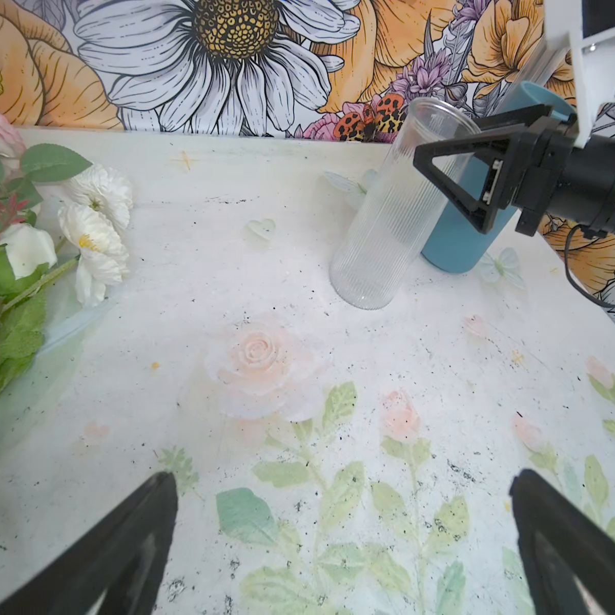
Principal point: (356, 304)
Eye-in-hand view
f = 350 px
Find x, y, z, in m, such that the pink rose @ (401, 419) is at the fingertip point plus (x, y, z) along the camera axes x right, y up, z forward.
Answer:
(0.056, -0.065, 0.252)
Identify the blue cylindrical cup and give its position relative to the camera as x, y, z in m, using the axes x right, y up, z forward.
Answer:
(0.146, 0.061, 0.460)
